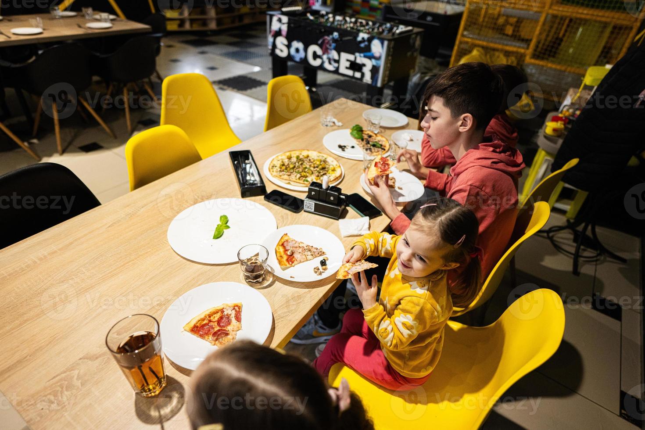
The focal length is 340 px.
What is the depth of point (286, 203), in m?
1.55
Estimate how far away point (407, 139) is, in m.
2.19
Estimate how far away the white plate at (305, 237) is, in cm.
129.6
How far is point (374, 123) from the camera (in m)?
2.21
